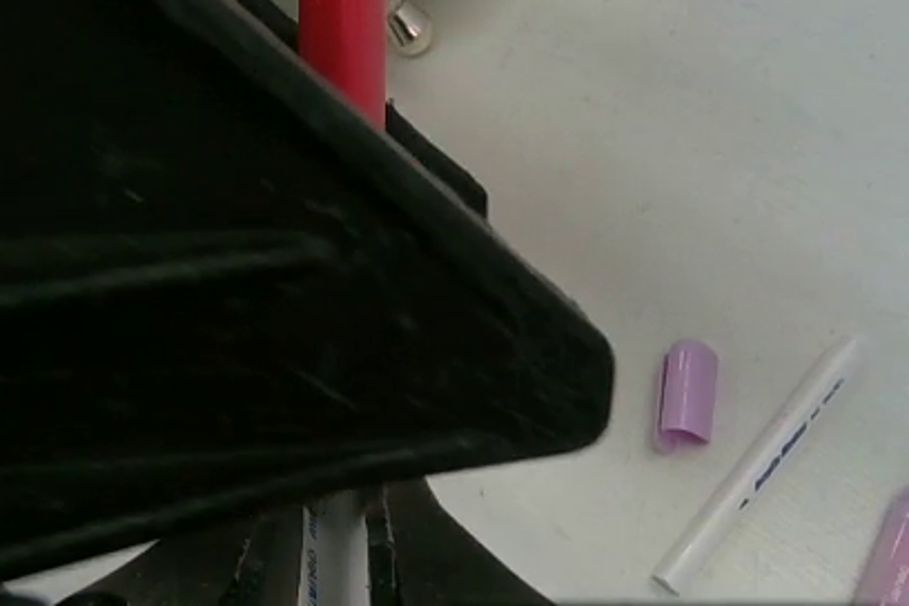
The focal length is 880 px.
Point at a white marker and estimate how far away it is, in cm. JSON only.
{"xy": [825, 382], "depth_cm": 34.0}
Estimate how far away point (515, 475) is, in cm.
37.9
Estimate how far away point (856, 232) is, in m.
0.364
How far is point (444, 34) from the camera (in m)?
0.484
